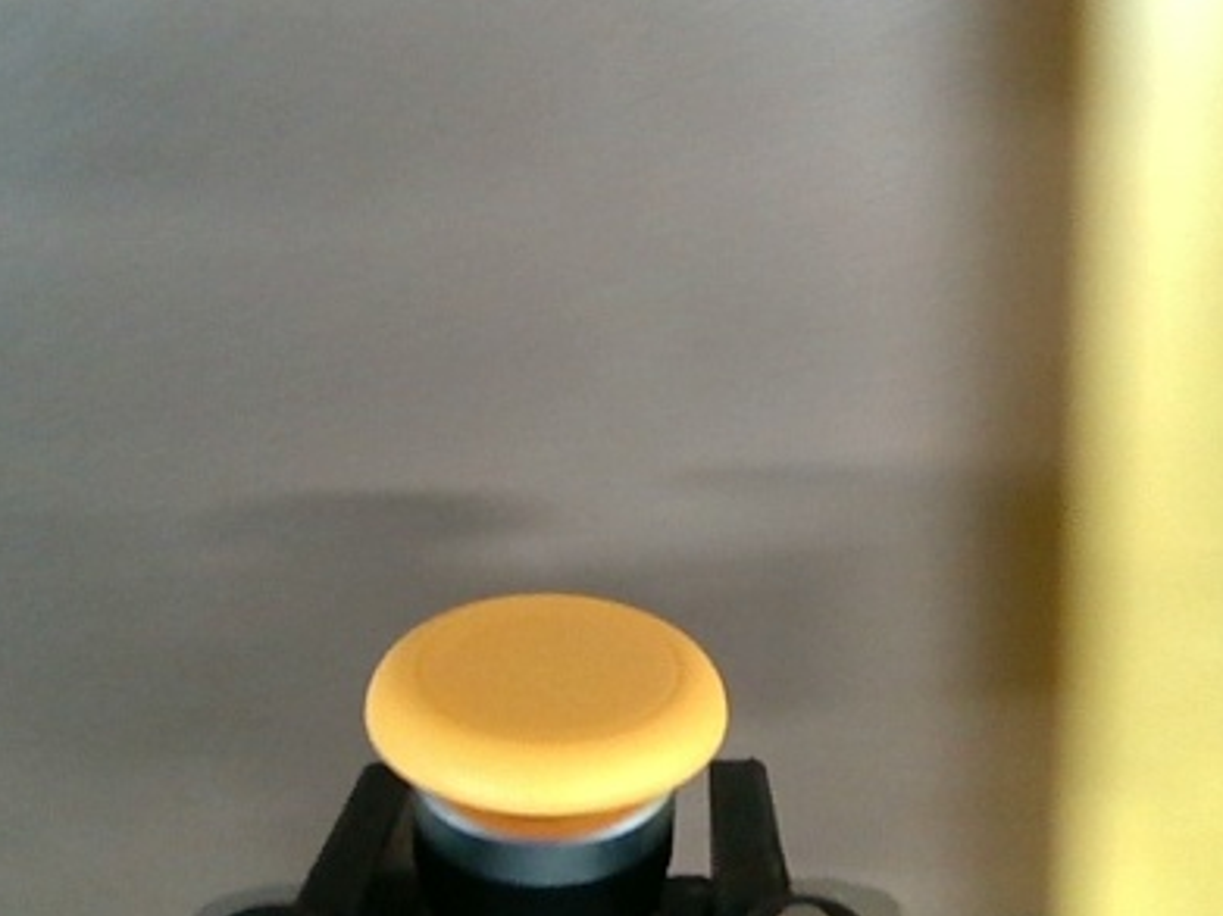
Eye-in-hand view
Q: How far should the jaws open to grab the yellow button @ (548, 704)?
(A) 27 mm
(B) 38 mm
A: B
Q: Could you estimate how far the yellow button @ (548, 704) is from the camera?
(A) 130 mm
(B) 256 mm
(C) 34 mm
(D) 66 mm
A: A
